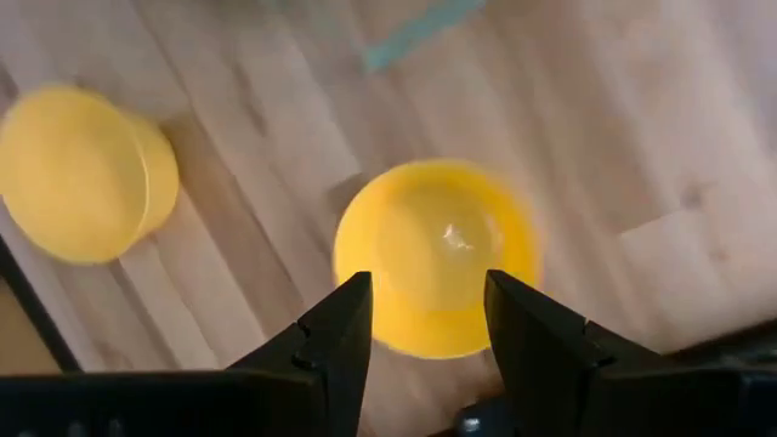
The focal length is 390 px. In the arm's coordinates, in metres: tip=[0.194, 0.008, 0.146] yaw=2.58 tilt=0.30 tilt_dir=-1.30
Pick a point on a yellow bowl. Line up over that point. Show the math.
Yellow bowl: at (435, 225)
Where the gripper would land: (465, 210)
Error right in the picture ≈ -0.020 m
Error up in the picture ≈ -0.010 m
Picture right, in the arm's axes = (cos(yaw), sin(yaw)) = (cos(2.58), sin(2.58)) = (-0.846, 0.533)
Picture up, in the arm's axes = (-sin(yaw), cos(yaw)) = (-0.533, -0.846)
Move = error right · picture right + error up · picture up = -0.020 · (-0.846, 0.533) + (-0.010) · (-0.533, -0.846) = (0.022, -0.002) m
New position = tip + move = (0.194, 0.008) + (0.022, -0.002) = (0.216, 0.006) m
Length of the move = √(0.022² + (-0.002)²) = 0.022 m
Lined up already (within 0.02 m)? 0.022 ≥ 0.02, so no
